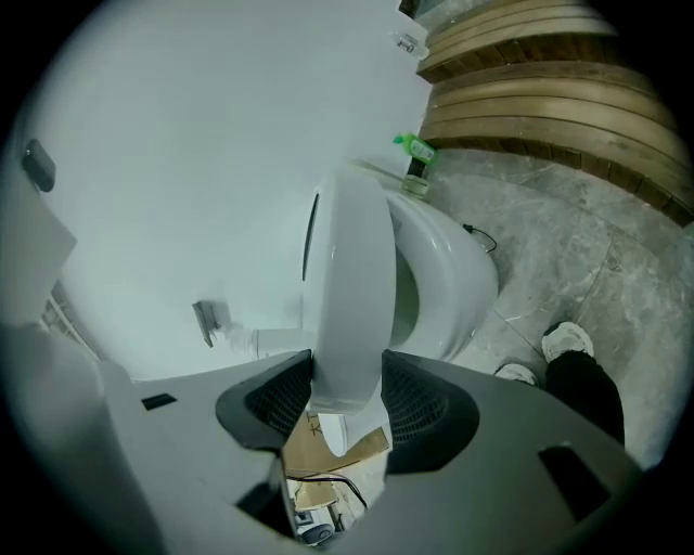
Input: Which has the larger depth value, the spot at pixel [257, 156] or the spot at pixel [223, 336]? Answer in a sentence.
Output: The farther one is the spot at pixel [223, 336].
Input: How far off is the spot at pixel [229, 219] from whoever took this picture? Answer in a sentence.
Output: The camera is 58.3 cm from the spot at pixel [229, 219].
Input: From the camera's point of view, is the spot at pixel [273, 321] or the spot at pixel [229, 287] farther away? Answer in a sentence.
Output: I think the spot at pixel [273, 321].
